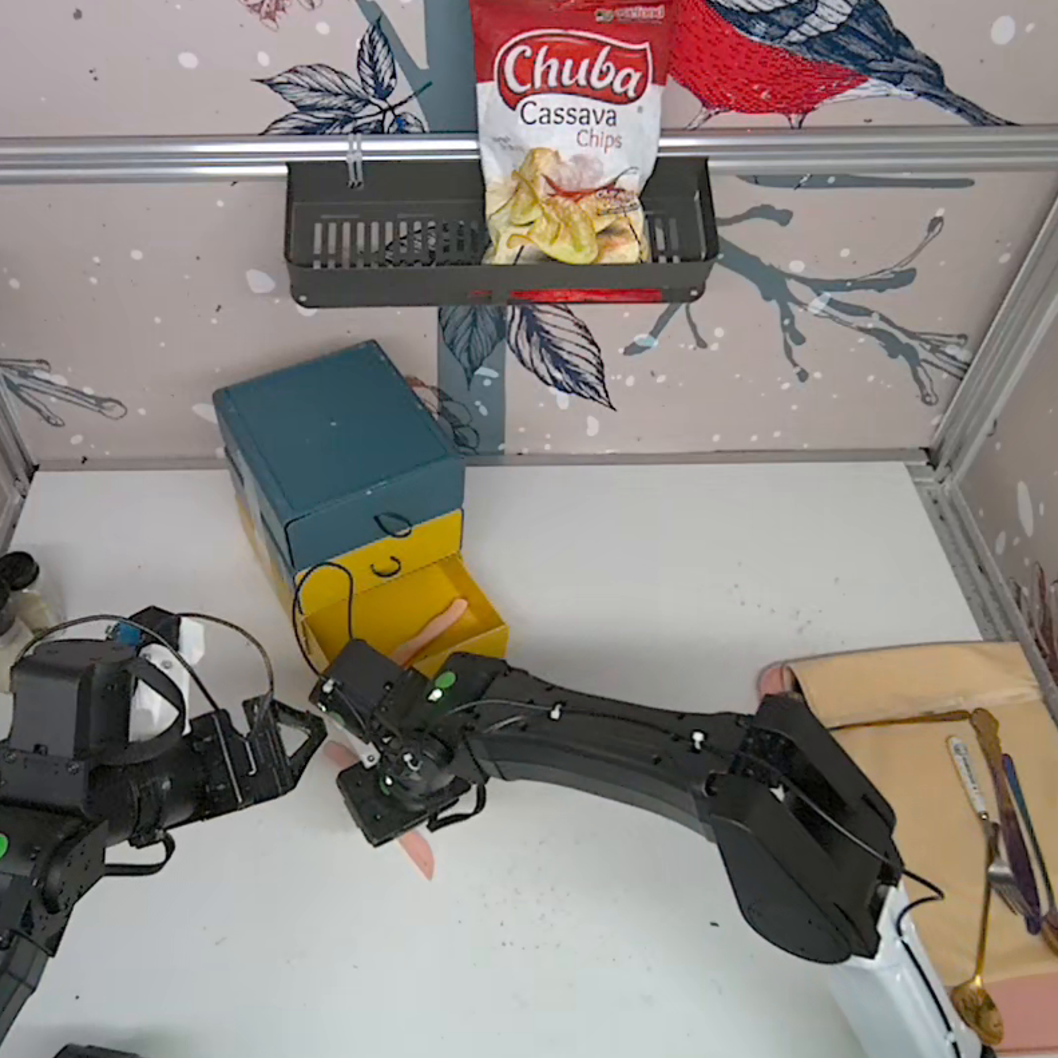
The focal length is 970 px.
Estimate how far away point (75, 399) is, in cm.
121.1
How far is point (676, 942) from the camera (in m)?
0.857
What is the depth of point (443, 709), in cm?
66.4
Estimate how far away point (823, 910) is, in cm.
51.6
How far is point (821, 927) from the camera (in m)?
0.517
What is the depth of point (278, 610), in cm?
108.1
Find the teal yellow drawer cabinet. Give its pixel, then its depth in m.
(347, 480), 0.907 m
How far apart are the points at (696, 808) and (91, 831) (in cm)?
32.9
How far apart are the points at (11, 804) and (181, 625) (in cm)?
17.6
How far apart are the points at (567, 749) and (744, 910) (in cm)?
13.4
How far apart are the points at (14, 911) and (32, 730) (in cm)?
10.1
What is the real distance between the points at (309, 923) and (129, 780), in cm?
34.6
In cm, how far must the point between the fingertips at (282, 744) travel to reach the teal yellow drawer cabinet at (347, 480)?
27.5
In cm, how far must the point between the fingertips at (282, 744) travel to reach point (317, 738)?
5.4
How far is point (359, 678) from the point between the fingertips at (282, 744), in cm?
7.8
